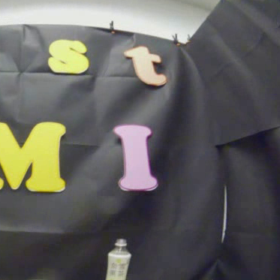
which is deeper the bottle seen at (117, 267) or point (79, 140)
Point (79, 140), it's more distant.
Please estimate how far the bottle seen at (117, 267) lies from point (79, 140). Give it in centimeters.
It's about 58.6 centimeters.
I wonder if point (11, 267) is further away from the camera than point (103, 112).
No
